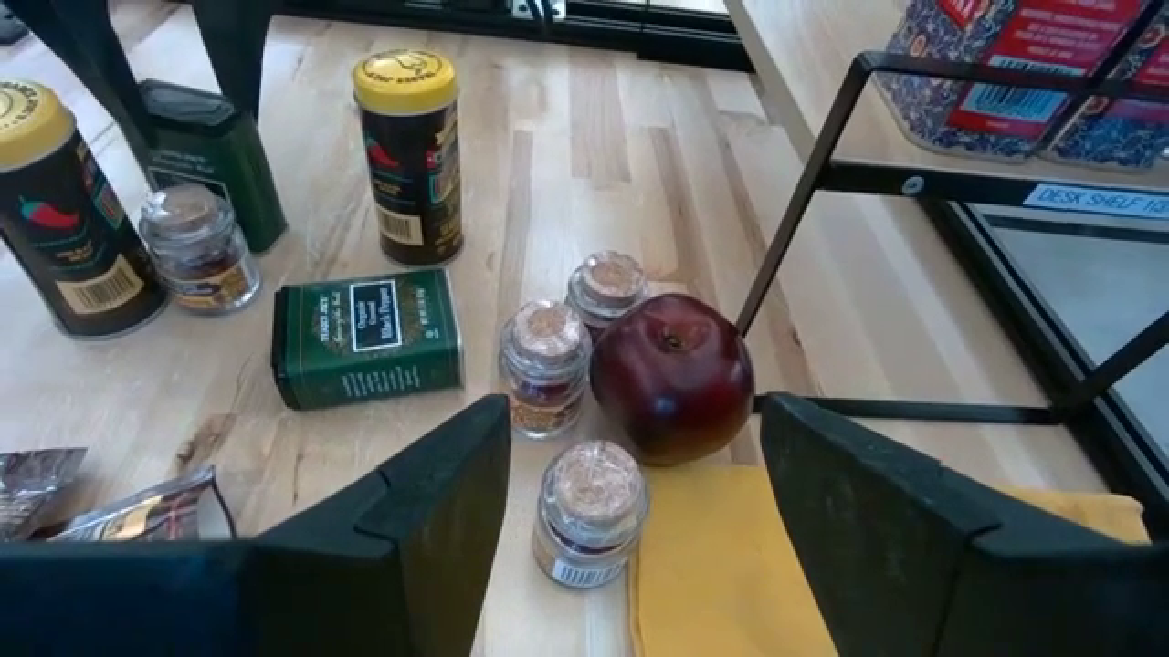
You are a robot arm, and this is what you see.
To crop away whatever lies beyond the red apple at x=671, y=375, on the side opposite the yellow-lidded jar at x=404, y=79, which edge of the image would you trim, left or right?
right

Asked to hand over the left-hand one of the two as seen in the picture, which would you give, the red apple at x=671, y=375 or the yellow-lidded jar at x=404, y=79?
the yellow-lidded jar

